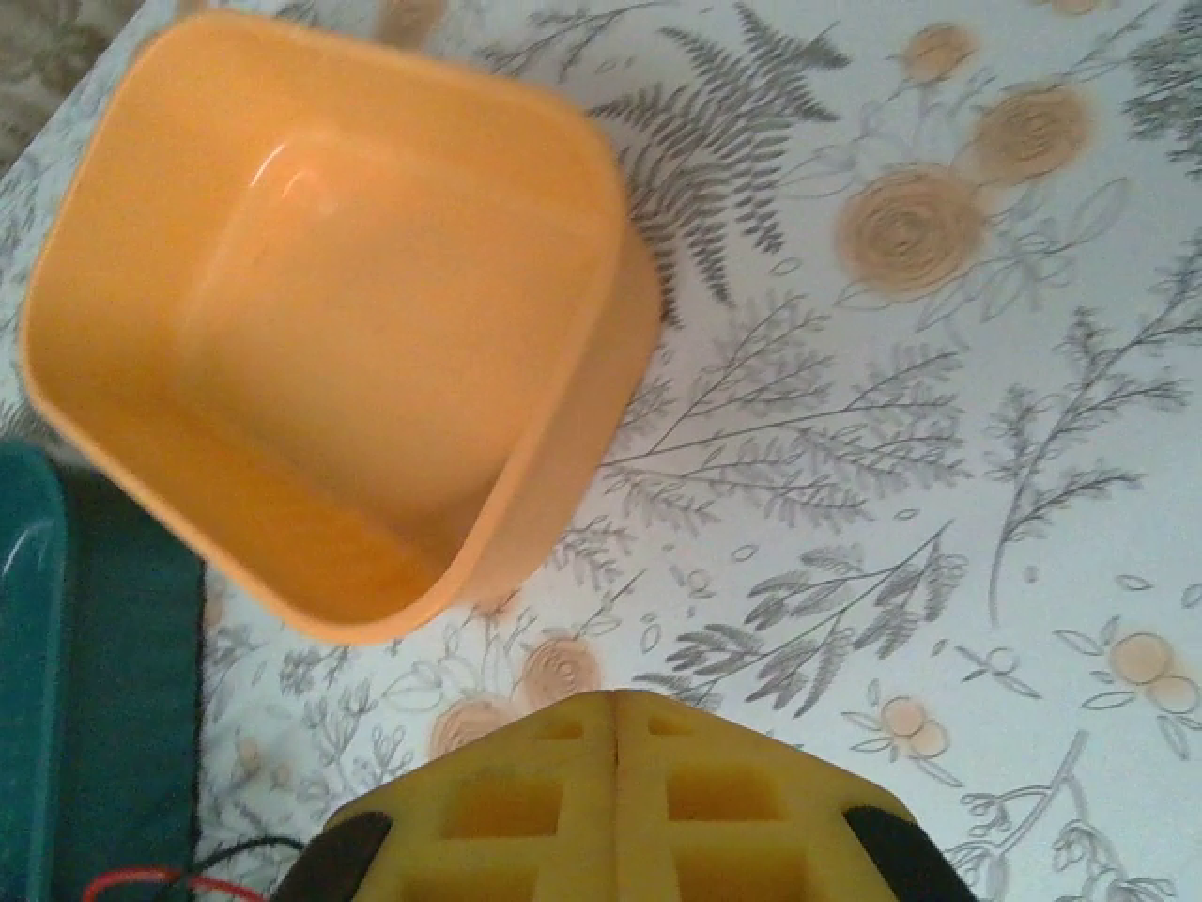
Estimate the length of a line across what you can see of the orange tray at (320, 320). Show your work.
Real size ≈ 16.2 cm
Opposite edges: (216, 562), (458, 68)
Size in pixels = √((458 - 216)² + (562 - 68)²) = 550 px
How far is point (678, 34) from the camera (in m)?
0.259
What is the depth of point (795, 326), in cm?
22.5
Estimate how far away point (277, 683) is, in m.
0.286
